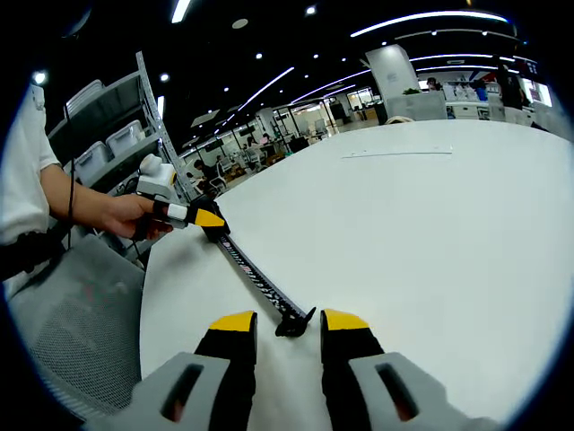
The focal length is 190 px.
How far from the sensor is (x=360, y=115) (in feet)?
15.866

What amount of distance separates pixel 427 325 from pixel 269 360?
4.28 inches

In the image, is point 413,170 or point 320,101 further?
point 320,101

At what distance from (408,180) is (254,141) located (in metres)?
5.595

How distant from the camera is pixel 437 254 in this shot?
122 millimetres

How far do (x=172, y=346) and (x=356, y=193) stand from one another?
317 millimetres

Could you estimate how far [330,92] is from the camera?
4.816 metres

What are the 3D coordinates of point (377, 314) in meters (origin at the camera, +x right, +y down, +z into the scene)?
(0.060, 0.063, 0.109)

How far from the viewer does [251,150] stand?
4.875 meters

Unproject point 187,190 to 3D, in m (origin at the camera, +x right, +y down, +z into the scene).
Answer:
(-0.625, -0.192, 1.037)

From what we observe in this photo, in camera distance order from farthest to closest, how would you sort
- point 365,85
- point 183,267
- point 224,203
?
point 365,85
point 224,203
point 183,267

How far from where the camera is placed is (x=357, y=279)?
0.143 m

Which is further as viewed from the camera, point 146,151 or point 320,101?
point 320,101

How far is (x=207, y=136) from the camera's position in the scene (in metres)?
4.995

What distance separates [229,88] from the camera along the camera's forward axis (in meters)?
3.764

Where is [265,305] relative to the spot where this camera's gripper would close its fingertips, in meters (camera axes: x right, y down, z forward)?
(-0.026, 0.013, 0.032)

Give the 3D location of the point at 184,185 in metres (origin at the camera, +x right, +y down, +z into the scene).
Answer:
(-0.645, -0.224, 1.021)

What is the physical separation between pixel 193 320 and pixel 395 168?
388 mm

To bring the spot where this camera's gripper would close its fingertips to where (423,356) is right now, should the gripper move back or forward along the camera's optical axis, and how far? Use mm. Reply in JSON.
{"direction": "back", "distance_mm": 59}

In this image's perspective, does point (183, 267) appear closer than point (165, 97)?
Yes

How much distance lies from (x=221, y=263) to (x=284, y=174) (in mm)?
392

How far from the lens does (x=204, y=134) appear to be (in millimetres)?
4942

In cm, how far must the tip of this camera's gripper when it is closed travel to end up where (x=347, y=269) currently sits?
6.0

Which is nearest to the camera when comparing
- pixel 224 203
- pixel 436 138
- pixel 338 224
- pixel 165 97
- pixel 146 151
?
pixel 338 224

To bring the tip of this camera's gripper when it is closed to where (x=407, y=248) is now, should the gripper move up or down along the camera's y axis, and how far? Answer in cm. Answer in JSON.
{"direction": "up", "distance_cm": 3.8}

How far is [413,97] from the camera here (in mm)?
775

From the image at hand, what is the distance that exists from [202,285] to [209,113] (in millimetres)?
5914
